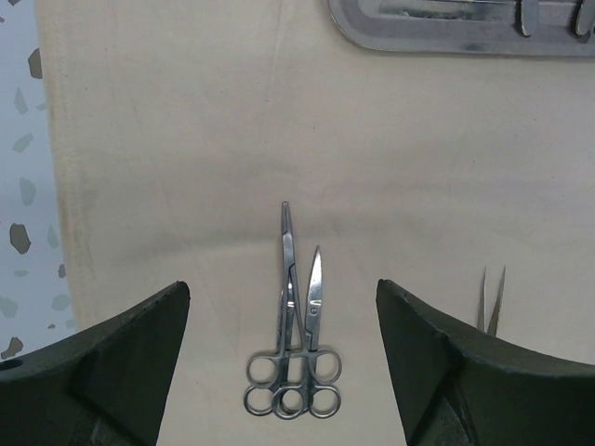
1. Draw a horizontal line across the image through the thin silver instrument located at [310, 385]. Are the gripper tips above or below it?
Above.
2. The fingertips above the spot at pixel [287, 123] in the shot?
No.
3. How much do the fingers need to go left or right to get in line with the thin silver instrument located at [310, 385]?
1.4cm right.
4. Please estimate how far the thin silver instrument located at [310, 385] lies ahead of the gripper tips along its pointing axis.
Approximately 1.2cm.
